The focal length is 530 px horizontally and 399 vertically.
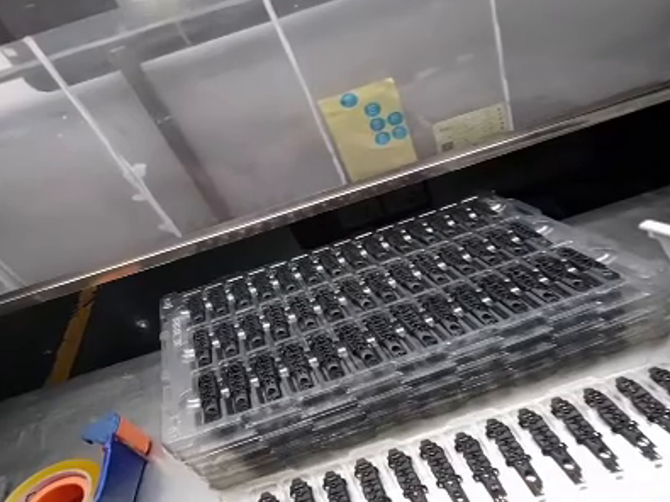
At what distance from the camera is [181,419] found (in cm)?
46.0

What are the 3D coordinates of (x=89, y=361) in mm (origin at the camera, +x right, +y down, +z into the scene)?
(-967, 577, 2025)

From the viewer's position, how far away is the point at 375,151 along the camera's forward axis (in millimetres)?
642

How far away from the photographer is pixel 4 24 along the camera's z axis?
0.52 m

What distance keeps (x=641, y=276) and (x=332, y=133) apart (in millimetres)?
369

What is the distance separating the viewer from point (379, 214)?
3.414 ft

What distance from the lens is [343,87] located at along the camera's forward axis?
1.924ft

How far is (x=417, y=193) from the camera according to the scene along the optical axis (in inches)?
41.44

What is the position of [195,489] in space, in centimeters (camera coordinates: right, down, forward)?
(-13.3, 29.9, 47.7)

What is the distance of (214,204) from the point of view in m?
0.65

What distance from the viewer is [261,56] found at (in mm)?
558

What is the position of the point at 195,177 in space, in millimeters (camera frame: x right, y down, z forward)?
(-159, -109, 611)

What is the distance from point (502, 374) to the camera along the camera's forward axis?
0.50 meters
